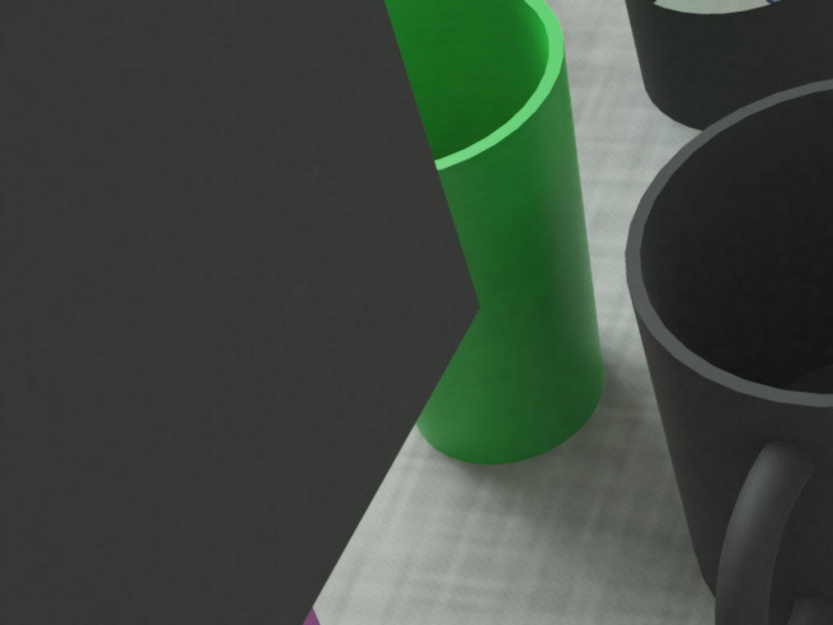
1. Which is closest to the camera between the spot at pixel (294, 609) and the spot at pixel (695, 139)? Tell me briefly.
The spot at pixel (294, 609), it seems.
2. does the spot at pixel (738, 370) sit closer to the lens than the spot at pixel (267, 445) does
nope
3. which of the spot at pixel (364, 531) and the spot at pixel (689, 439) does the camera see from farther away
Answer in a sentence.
That would be the spot at pixel (364, 531).
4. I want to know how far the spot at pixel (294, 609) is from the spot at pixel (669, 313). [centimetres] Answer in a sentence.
It's about 16.5 centimetres.
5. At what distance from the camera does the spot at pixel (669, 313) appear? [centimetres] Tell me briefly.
About 50.2 centimetres from the camera.
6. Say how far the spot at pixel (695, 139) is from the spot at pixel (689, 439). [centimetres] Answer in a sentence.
They're about 6.4 centimetres apart.
